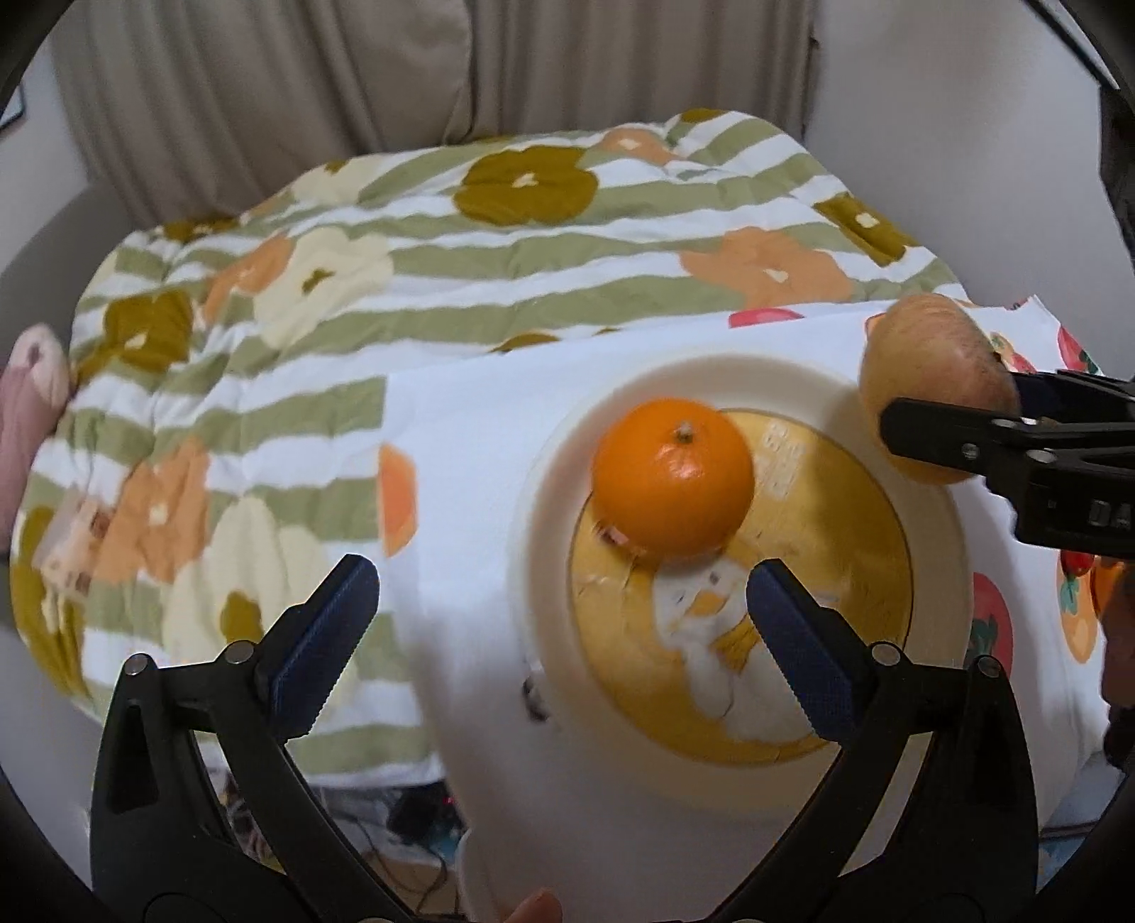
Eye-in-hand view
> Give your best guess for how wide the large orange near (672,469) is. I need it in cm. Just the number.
5.7
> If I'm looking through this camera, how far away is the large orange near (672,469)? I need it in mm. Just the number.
137
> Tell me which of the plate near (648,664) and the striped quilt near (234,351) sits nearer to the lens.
plate
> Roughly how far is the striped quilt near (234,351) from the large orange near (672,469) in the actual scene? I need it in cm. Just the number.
68.1
